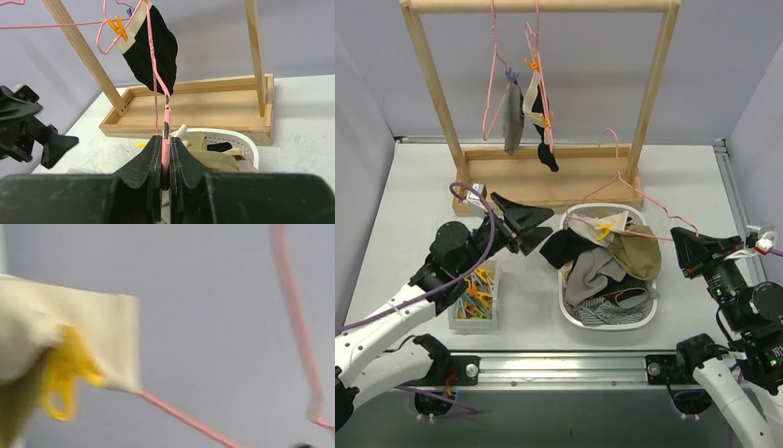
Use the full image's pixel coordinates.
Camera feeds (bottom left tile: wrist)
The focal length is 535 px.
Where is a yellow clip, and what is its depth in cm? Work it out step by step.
Position in the image: (64, 382)
Opposite edges: (38, 403), (89, 349)
Size in the image = √((89 − 38)² + (403 − 349)²) = 74 px
True size ≈ 4.1 cm
Distance = focal length × true size / size in the image = 535 × 4.1 / 74 = 29.6 cm
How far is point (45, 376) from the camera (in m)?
0.293
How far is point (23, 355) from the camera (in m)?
0.280
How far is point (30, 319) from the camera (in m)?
0.267
